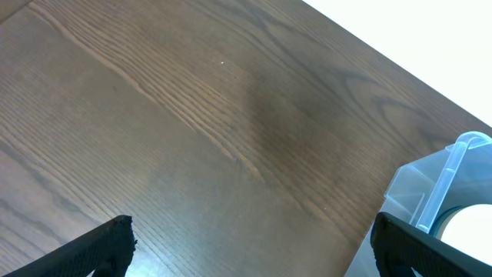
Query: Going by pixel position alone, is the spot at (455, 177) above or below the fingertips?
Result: above
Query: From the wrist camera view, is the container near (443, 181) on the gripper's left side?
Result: no
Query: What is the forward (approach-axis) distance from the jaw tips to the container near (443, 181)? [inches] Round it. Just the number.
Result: 7
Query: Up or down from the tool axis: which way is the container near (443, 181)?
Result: down
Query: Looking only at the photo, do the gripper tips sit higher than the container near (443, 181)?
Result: no
